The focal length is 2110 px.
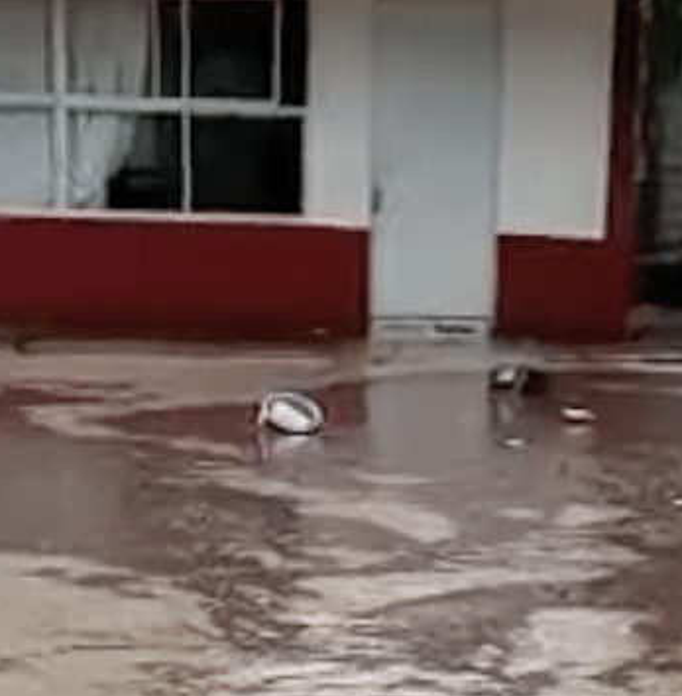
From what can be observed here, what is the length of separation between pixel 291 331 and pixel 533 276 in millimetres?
1431

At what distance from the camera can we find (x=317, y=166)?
12.1 metres

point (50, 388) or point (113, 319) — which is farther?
point (113, 319)

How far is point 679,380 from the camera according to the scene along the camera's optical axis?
36.2 feet

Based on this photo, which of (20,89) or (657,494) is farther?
(20,89)

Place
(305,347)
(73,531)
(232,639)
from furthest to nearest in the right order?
1. (305,347)
2. (73,531)
3. (232,639)

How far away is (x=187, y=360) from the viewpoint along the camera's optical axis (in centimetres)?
1123

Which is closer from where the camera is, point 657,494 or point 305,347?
point 657,494

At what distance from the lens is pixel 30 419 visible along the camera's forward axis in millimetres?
9537

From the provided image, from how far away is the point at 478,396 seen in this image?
410 inches

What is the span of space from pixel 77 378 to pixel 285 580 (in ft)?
13.1

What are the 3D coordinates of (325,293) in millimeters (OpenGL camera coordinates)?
(-90, 312, -12185)

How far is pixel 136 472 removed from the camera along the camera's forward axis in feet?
27.7

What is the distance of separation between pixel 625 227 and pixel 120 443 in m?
4.17

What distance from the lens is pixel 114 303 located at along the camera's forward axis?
12.2 m

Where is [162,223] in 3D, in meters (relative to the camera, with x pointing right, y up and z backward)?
(-1.03, 0.72, -12.15)

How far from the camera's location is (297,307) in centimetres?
1220

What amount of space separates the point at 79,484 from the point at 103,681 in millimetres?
2525

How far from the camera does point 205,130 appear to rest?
1220cm

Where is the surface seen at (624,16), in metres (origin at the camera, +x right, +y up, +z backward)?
(1.62, 1.89, -11.97)

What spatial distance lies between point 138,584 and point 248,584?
348 mm

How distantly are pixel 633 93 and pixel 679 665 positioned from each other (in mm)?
6510

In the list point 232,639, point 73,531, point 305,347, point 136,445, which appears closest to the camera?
point 232,639
